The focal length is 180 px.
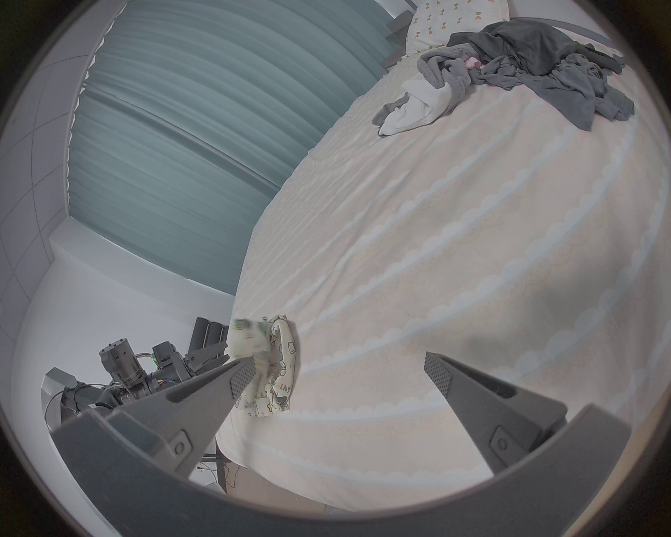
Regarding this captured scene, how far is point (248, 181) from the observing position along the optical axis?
136.1 centimetres

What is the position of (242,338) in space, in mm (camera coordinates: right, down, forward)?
(-176, 132, 309)

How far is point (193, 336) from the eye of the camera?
1663 mm

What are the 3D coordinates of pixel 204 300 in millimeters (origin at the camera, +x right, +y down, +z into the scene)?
(-1675, 407, 1989)

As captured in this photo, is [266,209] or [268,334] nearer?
[268,334]

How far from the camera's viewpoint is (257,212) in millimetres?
1589

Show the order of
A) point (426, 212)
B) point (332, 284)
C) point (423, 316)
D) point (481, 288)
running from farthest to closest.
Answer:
1. point (332, 284)
2. point (426, 212)
3. point (423, 316)
4. point (481, 288)

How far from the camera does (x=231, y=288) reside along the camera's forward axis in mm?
2263

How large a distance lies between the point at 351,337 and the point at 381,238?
0.151 m

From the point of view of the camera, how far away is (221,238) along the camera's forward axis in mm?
1718

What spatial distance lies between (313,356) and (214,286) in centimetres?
249.0

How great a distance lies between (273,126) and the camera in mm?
1092

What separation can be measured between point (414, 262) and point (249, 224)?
1.793 m

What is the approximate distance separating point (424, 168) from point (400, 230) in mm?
117

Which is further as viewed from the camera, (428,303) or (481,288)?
(428,303)

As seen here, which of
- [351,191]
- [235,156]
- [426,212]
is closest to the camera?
[426,212]

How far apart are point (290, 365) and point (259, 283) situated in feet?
1.448

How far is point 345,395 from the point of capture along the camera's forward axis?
202 mm

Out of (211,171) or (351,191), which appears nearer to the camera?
(351,191)

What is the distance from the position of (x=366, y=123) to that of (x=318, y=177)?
262 mm

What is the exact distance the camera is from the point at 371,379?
0.618 feet

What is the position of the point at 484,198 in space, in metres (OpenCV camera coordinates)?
(0.173, -0.081, 0.164)

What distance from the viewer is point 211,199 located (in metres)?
1.400
